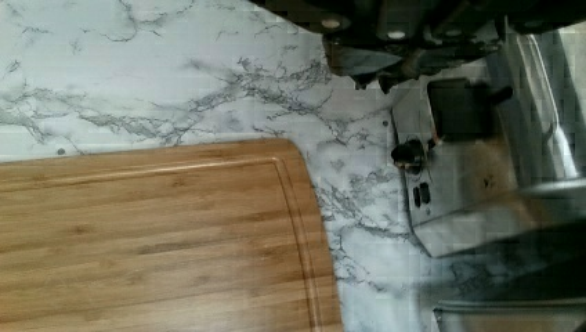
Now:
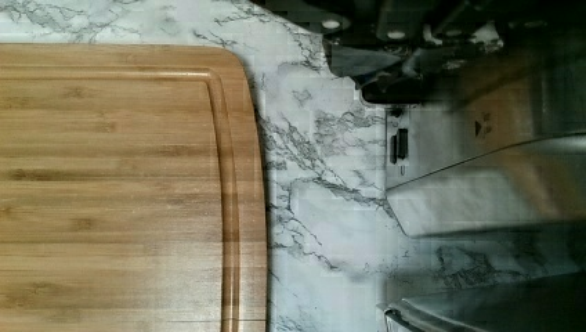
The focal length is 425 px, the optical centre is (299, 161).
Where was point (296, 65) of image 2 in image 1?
[329, 143]
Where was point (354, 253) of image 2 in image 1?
[393, 276]
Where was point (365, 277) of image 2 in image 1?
[403, 293]
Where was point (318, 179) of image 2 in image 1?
[359, 224]
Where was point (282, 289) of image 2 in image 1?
[346, 311]
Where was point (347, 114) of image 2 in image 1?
[371, 174]
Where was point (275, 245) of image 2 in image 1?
[336, 278]
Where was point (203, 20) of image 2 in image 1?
[259, 117]
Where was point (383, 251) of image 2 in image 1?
[413, 271]
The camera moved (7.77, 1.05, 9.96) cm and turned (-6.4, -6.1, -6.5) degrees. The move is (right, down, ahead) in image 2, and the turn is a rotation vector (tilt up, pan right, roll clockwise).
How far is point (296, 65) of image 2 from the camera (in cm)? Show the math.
In image 1: (329, 143)
Lens distortion: small
Corrected for the turn = (329, 143) rotated by (6.4, 6.1, 6.5) degrees = (380, 101)
Disparity in x = 380 − 296 = 84 px
Pixels from centre = 380 − 299 = 81 px
Depth = (focal length × move right − pixels from centre × move ahead) ÷ disparity = (425 × 7.77 − 81 × 9.96) ÷ 84 = (3302.25 − 806.76) ÷ 84 = 2495.49 ÷ 84 = 29.7 cm
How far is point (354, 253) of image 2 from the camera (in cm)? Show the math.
In image 1: (393, 276)
Lens distortion: small
Corrected for the turn = (393, 276) rotated by (6.4, 6.1, 6.5) degrees = (428, 241)
Disparity in x = 428 − 354 = 74 px
Pixels from centre = 428 − 299 = 129 px
Depth = (focal length × move right − pixels from centre × move ahead) ÷ disparity = (425 × 7.77 − 129 × 9.96) ÷ 74 = (3302.25 − 1284.84) ÷ 74 = 2017.41 ÷ 74 = 27.3 cm
